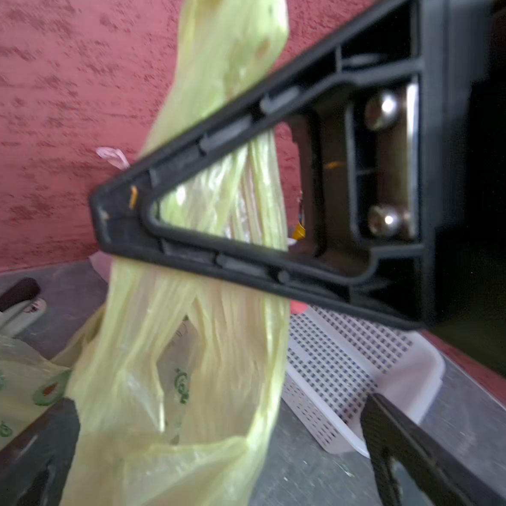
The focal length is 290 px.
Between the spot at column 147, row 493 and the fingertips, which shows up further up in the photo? The fingertips
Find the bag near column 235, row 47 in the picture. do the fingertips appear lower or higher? Lower
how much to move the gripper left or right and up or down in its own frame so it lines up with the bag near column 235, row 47 0.003 m right, 0.095 m up
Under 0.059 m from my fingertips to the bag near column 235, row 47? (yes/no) No
